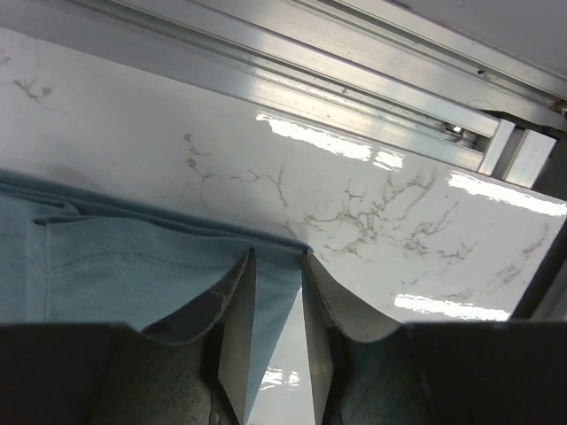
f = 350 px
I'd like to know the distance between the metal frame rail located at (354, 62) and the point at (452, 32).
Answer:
1.9in.
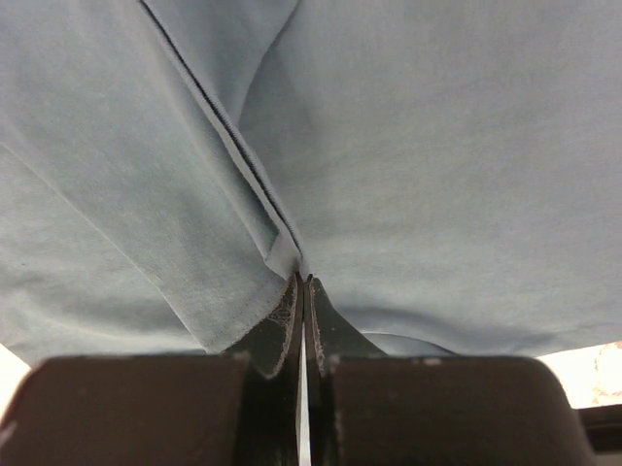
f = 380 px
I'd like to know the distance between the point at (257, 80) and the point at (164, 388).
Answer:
6.0in.
